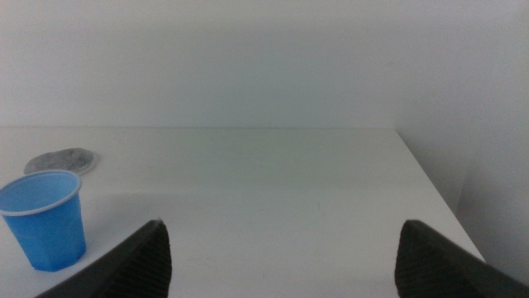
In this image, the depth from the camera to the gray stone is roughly 54.9 cm.
